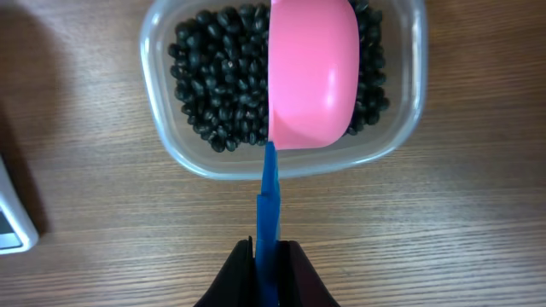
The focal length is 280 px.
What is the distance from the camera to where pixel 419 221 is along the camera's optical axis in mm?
263

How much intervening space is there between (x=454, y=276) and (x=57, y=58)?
421mm

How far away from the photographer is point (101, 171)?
25.3cm

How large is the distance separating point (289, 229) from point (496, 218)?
198 millimetres

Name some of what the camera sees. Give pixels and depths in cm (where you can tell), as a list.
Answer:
- black beans [223, 78]: 17.8 cm
- pink scoop [311, 72]: 10.8 cm
- scale [13, 223]
- clear tub [163, 128]

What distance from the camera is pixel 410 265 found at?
0.276 metres

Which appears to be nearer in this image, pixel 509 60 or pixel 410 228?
pixel 509 60

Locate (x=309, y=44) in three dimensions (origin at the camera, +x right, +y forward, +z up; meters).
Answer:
(0.015, 0.108, 0.042)

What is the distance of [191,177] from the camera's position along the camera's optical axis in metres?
0.254

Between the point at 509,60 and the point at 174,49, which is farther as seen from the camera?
the point at 509,60

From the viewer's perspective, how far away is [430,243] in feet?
0.883

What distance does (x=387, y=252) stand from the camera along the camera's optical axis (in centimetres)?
27.3

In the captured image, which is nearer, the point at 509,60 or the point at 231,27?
the point at 231,27

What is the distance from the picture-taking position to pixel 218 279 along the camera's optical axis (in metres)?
0.066

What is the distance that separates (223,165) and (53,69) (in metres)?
0.178

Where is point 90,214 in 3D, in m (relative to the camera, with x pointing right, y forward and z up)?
(-0.174, 0.265, -0.060)

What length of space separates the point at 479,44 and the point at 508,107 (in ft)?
0.198

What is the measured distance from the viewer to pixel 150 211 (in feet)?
0.865
